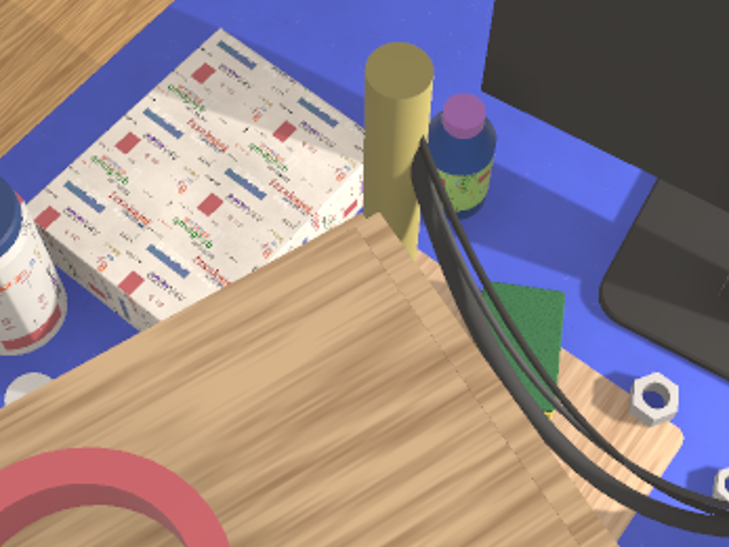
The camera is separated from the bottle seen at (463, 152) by 91.9 cm.
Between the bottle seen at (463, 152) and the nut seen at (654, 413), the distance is 22.9 cm.
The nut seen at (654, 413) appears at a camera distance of 91.0 cm.
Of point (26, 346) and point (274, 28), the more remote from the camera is point (274, 28).
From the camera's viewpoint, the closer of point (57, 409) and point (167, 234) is point (57, 409).
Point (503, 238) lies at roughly 99.0 cm from the camera.
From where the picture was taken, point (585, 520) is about 43.1 cm away.
